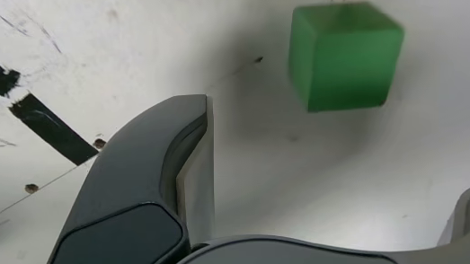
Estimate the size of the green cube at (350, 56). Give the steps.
Actual span ≈ 5.2 cm
Edge pixels: (290, 60), (399, 53)
Span in the image = √((399 - 290)² + (60 - 53)²) = 109 px
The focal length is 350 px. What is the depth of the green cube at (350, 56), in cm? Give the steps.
Distance from the camera = focal length × actual span / span in the image = 350 × 5.2 / 109 = 16.7 cm
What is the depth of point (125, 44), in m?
0.186
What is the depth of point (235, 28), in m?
0.185
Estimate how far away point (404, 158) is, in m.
0.251
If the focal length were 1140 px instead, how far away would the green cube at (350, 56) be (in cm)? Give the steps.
Distance from the camera = focal length × actual span / span in the image = 1140 × 5.2 / 109 = 54.4 cm
